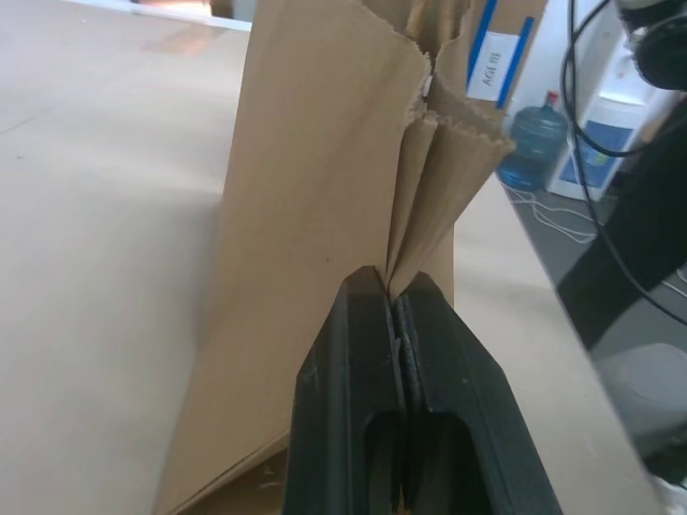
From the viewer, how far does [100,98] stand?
0.36 m

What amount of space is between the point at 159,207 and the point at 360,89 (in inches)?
7.46

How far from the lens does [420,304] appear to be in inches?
2.77

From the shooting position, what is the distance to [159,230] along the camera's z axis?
0.773 feet

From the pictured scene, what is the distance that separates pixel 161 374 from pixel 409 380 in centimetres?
13.5

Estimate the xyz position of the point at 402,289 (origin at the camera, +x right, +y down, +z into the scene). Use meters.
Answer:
(0.011, 0.005, 0.075)

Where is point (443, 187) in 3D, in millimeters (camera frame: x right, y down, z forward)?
(17, -12, 69)

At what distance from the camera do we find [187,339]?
0.595 ft

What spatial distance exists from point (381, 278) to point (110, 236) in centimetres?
19.9

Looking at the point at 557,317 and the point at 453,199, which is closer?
the point at 453,199

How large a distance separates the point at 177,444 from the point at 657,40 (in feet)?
1.27

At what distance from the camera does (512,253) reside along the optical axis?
10.76 inches

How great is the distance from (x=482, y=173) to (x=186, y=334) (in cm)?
15.5

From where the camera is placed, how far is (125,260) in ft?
0.70

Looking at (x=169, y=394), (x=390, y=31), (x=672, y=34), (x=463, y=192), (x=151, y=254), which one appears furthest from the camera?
(x=672, y=34)

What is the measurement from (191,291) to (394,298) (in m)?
0.15

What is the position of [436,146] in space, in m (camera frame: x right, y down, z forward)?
(0.015, -0.018, 0.069)

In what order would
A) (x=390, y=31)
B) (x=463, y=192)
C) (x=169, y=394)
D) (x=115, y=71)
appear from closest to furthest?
(x=463, y=192) → (x=390, y=31) → (x=169, y=394) → (x=115, y=71)

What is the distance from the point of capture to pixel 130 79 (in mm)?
407

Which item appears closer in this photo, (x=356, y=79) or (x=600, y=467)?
(x=356, y=79)

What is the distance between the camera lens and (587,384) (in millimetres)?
197

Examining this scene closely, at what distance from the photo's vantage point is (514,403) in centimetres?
6.2

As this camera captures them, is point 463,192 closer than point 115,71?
Yes
